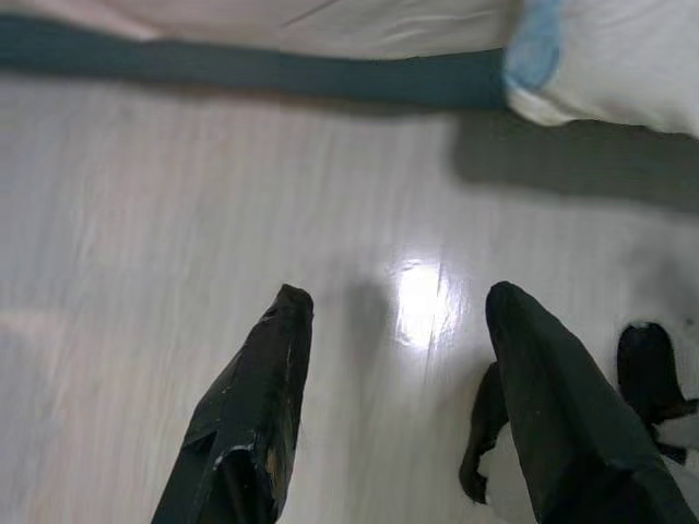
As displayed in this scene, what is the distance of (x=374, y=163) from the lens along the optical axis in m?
0.64

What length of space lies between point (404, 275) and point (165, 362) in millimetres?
369

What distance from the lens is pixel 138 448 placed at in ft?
2.15

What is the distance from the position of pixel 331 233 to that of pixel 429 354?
218 millimetres

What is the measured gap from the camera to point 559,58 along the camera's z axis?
0.29 meters

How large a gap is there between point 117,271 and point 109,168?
15.8 cm

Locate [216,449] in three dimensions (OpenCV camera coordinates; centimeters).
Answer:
(-1.9, 2.6, 6.1)

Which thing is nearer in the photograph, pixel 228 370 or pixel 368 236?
pixel 228 370

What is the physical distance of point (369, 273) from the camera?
63.0 centimetres

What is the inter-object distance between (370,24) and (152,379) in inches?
21.77

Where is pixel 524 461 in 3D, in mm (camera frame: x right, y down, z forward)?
(31, 36, 81)

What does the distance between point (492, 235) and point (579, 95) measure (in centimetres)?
31.5

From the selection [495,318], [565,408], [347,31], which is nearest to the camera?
[565,408]

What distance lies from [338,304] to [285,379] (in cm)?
55.7

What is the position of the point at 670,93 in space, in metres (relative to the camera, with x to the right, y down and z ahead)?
(0.211, -0.113, 0.296)

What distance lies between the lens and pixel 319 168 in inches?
25.17

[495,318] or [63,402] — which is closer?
[495,318]

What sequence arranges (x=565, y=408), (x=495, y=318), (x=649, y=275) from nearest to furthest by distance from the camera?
1. (x=565, y=408)
2. (x=495, y=318)
3. (x=649, y=275)

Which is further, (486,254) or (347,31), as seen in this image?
(486,254)

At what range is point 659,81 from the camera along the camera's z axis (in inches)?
11.36

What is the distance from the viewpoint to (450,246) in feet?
2.03

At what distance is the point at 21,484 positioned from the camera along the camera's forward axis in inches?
26.99

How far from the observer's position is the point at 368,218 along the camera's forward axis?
2.076ft
